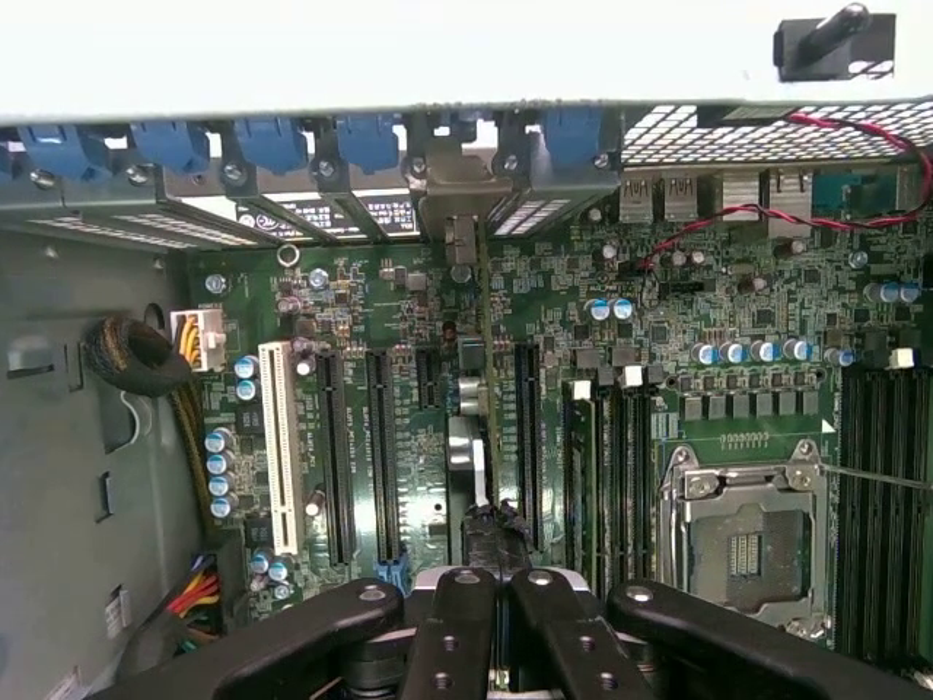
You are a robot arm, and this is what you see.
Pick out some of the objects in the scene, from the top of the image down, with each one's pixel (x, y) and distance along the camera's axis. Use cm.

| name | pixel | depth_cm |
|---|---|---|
| blue plastic clip | [570, 136] | 11.6 |
| blue plastic clip | [366, 142] | 11.4 |
| blue plastic clip | [279, 146] | 11.4 |
| blue plastic clip | [182, 148] | 11.3 |
| blue plastic clip | [76, 153] | 11.2 |
| black cable bundle | [129, 355] | 17.5 |
| black memory slot | [526, 356] | 23.8 |
| black expansion slot | [427, 360] | 23.8 |
| black memory slot | [378, 363] | 23.7 |
| white PCI slot | [276, 374] | 22.6 |
| blue capacitor | [247, 390] | 23.1 |
| black expansion slot | [885, 413] | 24.9 |
| green motherboard | [639, 420] | 24.4 |
| black memory slot | [334, 428] | 24.0 |
| black memory slot | [645, 489] | 24.7 |
| blue capacitor | [220, 508] | 23.3 |
| blue plastic clip | [395, 572] | 24.0 |

